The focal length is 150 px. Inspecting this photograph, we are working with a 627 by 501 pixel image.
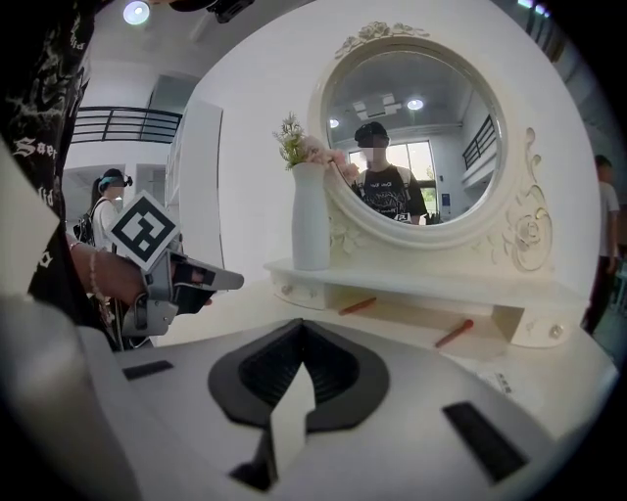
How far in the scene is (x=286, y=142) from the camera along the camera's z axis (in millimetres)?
269

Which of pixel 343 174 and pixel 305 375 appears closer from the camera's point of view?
pixel 305 375

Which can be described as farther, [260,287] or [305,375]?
[260,287]

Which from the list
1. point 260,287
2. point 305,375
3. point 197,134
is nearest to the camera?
point 305,375

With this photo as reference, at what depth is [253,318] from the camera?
0.29 m

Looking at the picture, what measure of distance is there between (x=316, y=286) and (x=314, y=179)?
22.9 centimetres

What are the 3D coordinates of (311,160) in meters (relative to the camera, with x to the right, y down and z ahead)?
(0.003, -0.188, 0.284)

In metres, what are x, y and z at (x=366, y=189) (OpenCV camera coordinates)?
(0.139, -0.149, 0.333)

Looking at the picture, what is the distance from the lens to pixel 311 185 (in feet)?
0.99

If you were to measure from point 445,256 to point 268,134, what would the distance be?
709mm

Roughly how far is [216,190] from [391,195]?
3.220 ft

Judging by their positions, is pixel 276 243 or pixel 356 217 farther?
pixel 276 243

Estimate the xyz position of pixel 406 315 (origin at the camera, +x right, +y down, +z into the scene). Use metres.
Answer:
(0.202, 0.138, 0.264)

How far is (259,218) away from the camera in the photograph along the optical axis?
0.61 meters

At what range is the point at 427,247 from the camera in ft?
0.84

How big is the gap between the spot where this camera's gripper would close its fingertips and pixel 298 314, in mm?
220

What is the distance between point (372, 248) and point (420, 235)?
111mm

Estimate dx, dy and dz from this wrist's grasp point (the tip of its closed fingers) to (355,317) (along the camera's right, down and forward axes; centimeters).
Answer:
(10.1, 8.7, 17.7)

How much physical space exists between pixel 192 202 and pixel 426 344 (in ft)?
3.68

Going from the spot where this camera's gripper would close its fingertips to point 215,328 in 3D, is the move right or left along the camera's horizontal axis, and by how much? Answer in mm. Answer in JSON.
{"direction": "left", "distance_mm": 187}

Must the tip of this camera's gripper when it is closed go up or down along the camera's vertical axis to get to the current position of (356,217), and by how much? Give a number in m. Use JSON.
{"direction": "up", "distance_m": 0.130}

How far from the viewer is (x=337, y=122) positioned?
340 mm

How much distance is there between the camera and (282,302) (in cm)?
36.1

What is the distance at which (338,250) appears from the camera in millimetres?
388

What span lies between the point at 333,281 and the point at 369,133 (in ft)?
1.23

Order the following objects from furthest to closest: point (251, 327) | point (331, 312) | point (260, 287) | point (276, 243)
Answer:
point (276, 243) → point (260, 287) → point (331, 312) → point (251, 327)

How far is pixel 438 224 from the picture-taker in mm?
248
